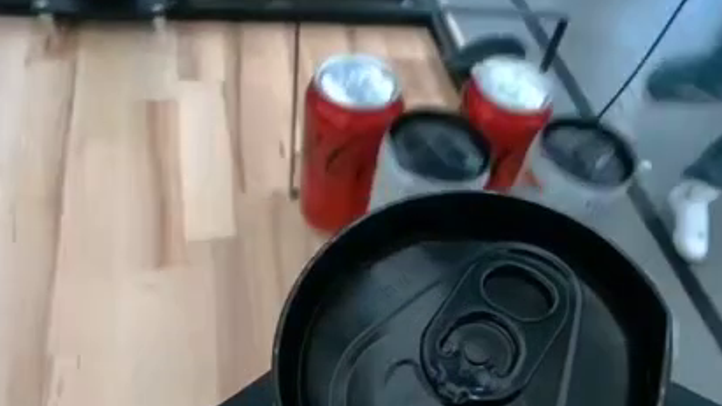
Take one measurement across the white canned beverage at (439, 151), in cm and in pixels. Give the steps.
Actual span ≈ 5.8 cm
Edges: (379, 163), (487, 142)
Span in pixels = sqrt((487 - 379)^2 + (163 - 142)^2) = 110 px
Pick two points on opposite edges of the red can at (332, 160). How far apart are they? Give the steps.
Actual span ≈ 12.7 cm
Edges: (310, 223), (370, 56)
Span in pixels = sqrt((370 - 310)^2 + (223 - 56)^2) = 177 px
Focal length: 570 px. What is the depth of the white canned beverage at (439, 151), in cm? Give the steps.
Depth = focal length * actual span / span in pixels = 570 * 5.8 / 110 = 30.1 cm
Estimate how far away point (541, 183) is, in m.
0.304
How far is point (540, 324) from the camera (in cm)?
8.6
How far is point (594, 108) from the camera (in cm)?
219.0
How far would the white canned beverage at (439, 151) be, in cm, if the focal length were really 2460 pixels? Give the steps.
Depth = focal length * actual span / span in pixels = 2460 * 5.8 / 110 = 129.7 cm
